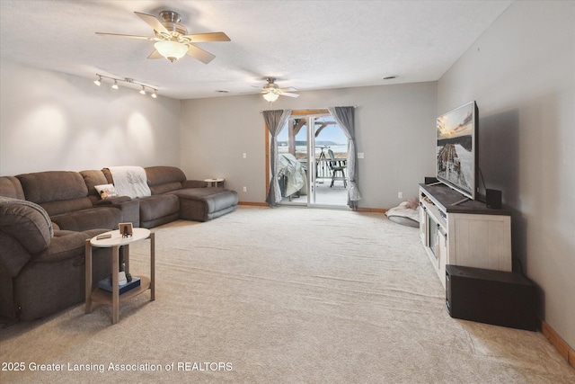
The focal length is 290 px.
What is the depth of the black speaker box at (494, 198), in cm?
235.0
